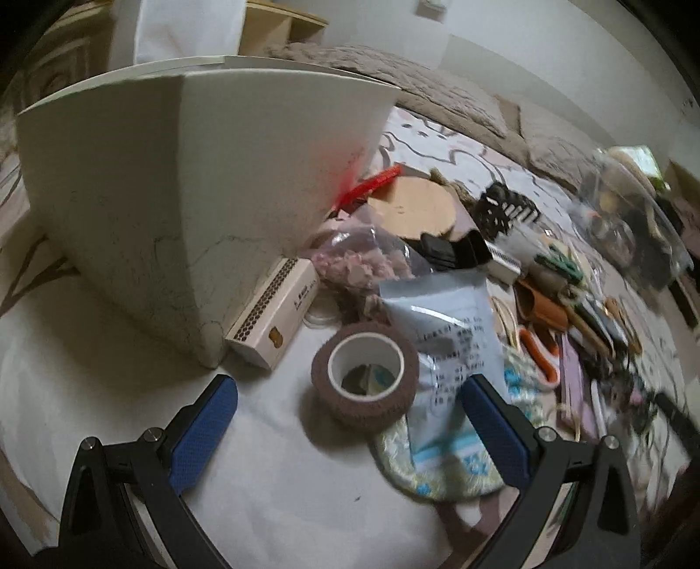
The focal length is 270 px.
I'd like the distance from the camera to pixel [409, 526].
8.0 cm
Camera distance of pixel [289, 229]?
12.6 cm
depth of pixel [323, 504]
8.2 cm
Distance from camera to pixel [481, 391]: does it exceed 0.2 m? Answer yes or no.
no
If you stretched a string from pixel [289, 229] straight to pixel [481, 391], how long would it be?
11.2 cm
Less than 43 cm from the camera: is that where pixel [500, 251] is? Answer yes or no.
yes
